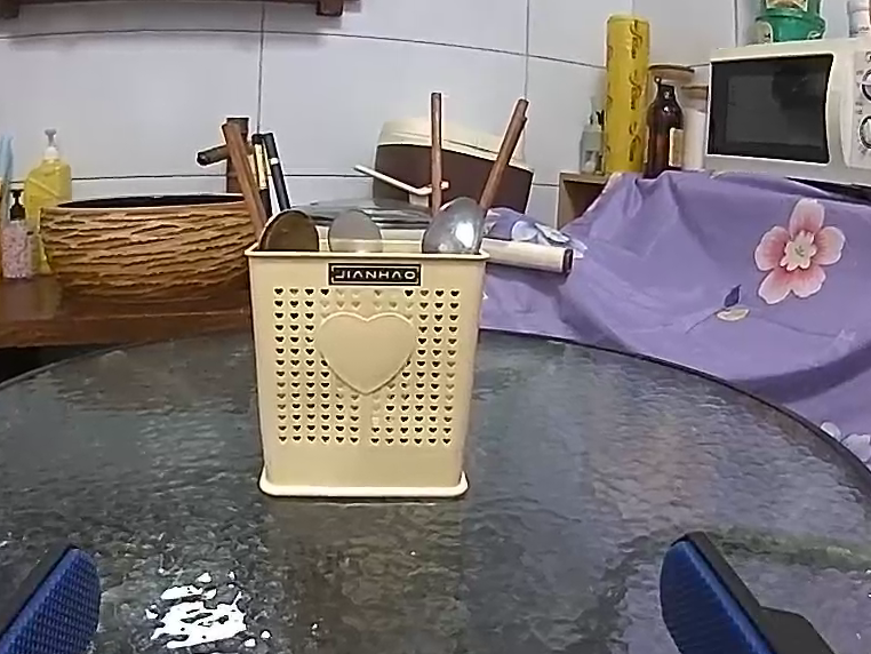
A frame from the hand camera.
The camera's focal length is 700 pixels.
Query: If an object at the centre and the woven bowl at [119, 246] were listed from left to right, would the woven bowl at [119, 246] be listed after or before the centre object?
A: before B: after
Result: A
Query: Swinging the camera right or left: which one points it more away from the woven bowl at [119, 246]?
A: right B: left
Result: A
